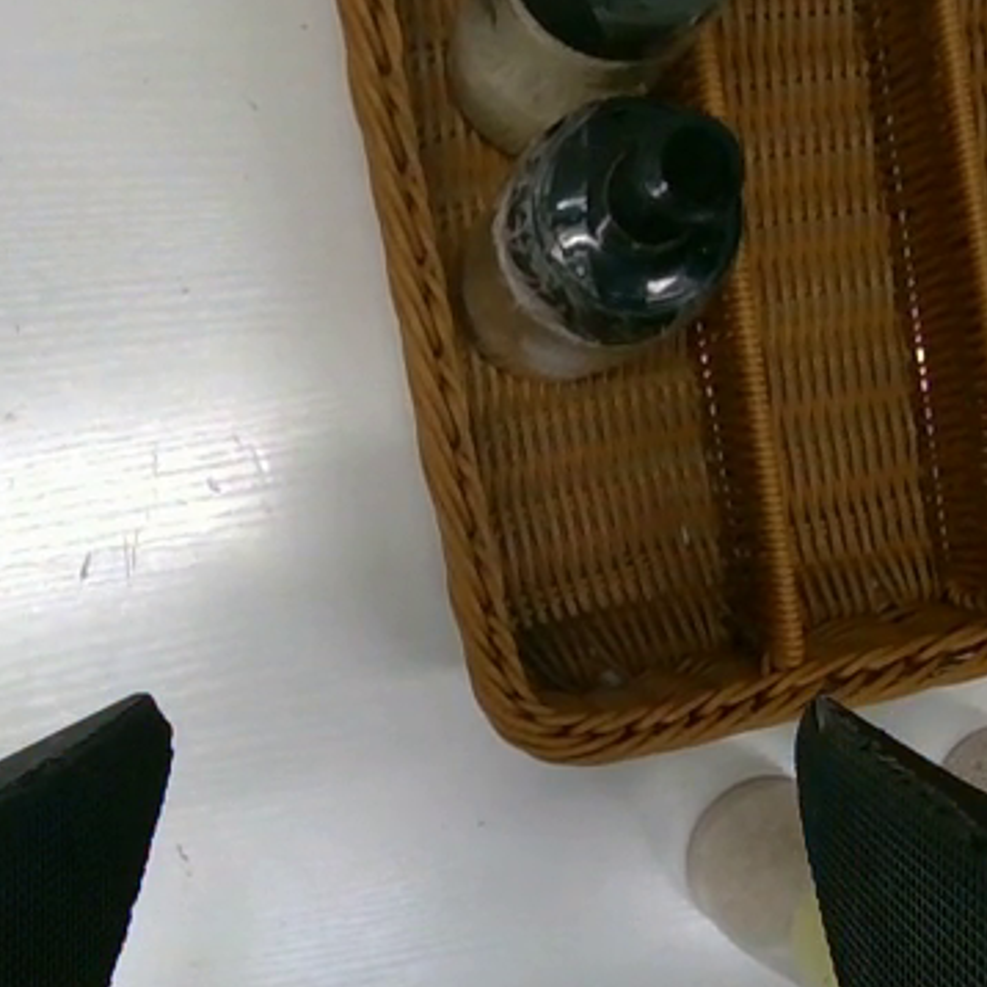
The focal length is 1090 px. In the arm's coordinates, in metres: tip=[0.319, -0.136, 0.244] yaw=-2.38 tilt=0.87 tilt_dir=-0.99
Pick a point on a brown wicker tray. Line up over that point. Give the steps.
Brown wicker tray: at (963, 439)
Spot straight below the gripper: (360, 615)
Offset right in the image ≈ 0.204 m
Offset up in the image ≈ 0.063 m
Image right, in the arm's axes = (cos(yaw), sin(yaw)) = (cos(-2.38), sin(-2.38)) = (-0.724, -0.690)
Image up, in the arm's axes = (-sin(yaw), cos(yaw)) = (0.690, -0.724)
Move = offset right × image right + offset up × image up = 0.204 × (-0.724, -0.690) + 0.063 × (0.690, -0.724) = (-0.104, -0.186) m
Goal = tip + move = (0.319, -0.136) + (-0.104, -0.186) = (0.215, -0.322) m
Distance to move = √((-0.104)² + (-0.186)²) = 0.213 m
Lined up before the move (within 0.02 m)? 0.213 ≥ 0.02, so no
